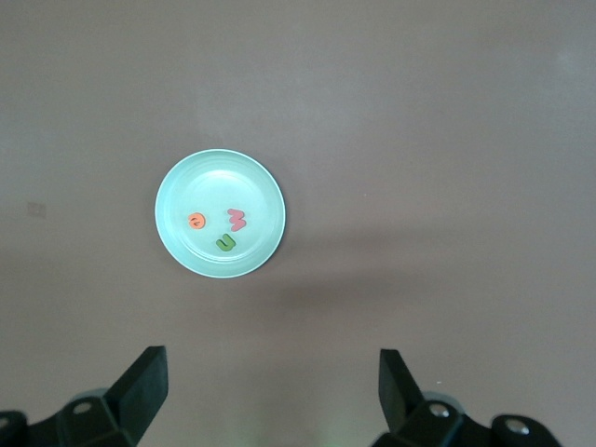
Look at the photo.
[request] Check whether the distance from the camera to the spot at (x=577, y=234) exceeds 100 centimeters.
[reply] No.
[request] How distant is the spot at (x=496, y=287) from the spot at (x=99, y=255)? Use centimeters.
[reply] Approx. 65 centimeters.
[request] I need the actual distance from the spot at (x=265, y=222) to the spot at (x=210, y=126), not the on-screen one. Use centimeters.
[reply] Approx. 17 centimeters.
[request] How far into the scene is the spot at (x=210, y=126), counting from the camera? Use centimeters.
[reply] Approx. 55 centimeters.
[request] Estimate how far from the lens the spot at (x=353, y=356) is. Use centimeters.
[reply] Approx. 61 centimeters.
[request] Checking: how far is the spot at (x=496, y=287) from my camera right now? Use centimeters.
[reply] Approx. 58 centimeters.
